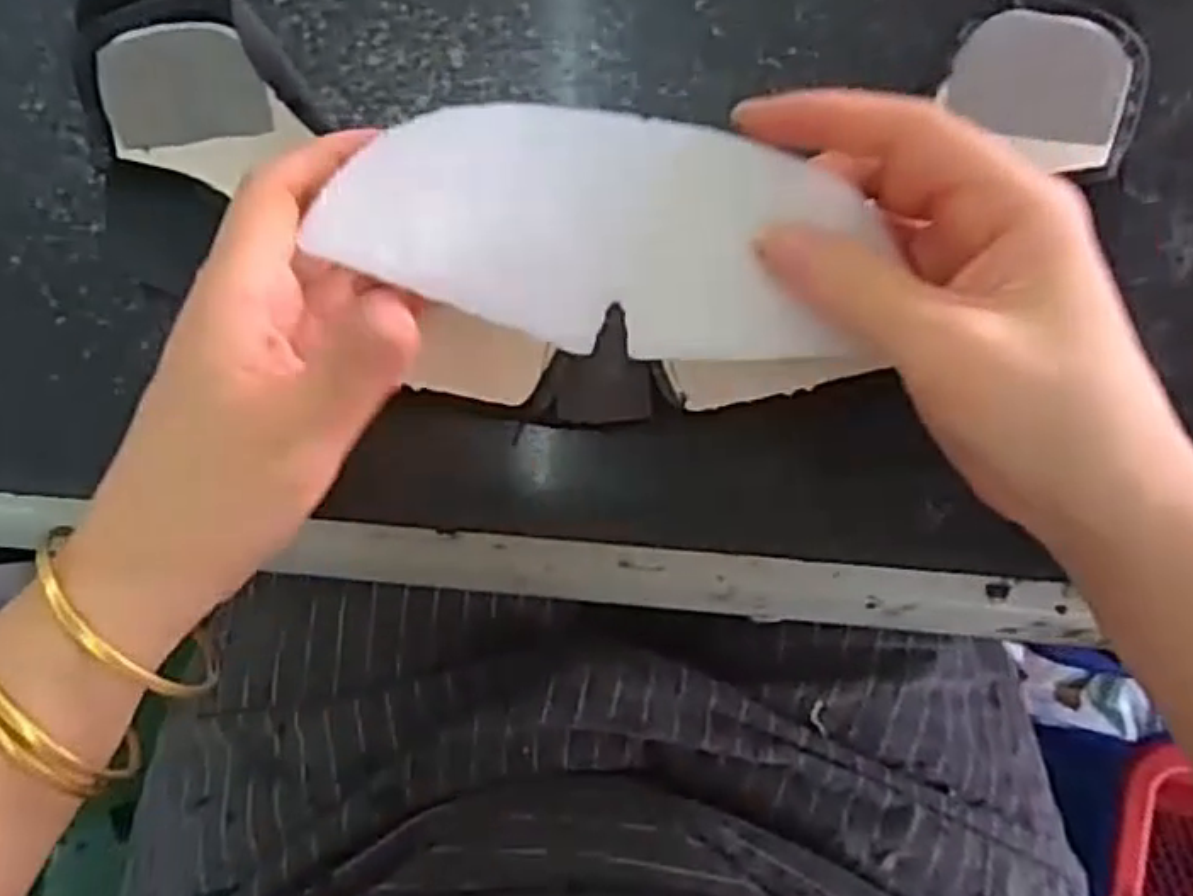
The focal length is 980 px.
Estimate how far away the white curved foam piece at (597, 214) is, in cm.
26.3
